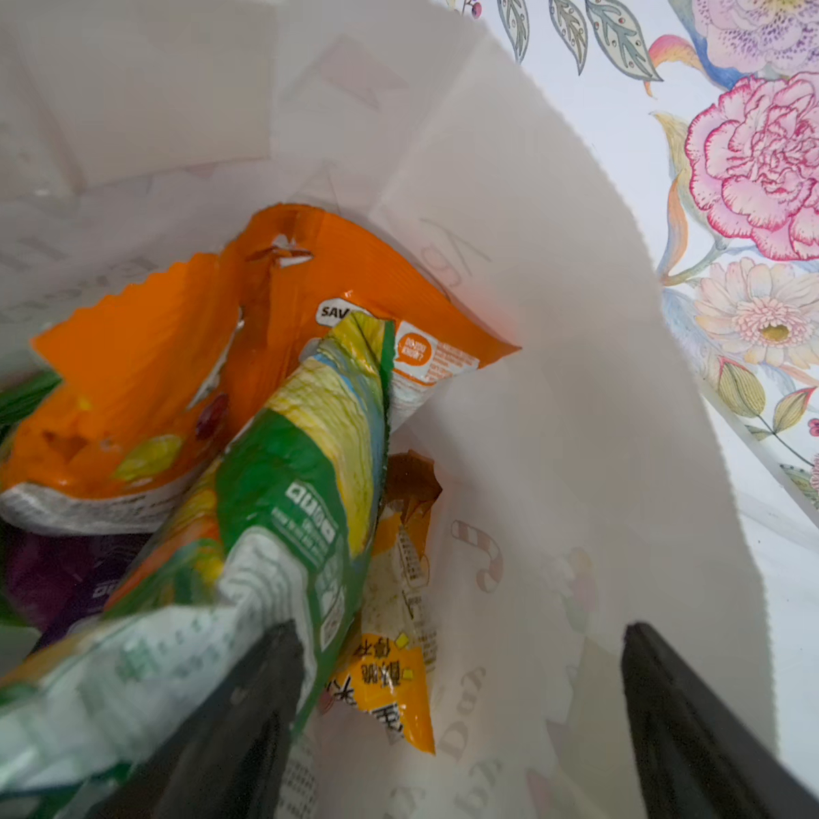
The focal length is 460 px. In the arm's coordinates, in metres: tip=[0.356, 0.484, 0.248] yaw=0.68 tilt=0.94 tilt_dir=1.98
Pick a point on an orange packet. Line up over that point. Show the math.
Orange packet: at (152, 383)
Spot straight below the gripper: (337, 630)
Offset right in the image ~ -0.075 m
Offset up in the image ~ 0.055 m
Image right, in the arm's axes = (cos(yaw), sin(yaw)) = (cos(0.68), sin(0.68)) = (0.778, 0.629)
Image up, in the arm's axes = (-sin(yaw), cos(yaw)) = (-0.629, 0.778)
Move = offset right * image right + offset up * image up = -0.075 * (0.778, 0.629) + 0.055 * (-0.629, 0.778) = (-0.093, -0.004) m
Target = tip + move = (0.356, 0.484) + (-0.093, -0.004) = (0.263, 0.480) m
Length of the move = sqrt((-0.093)**2 + (-0.004)**2) = 0.093 m
Lined up before the move (within 0.02 m)? 0.093 >= 0.02, so no
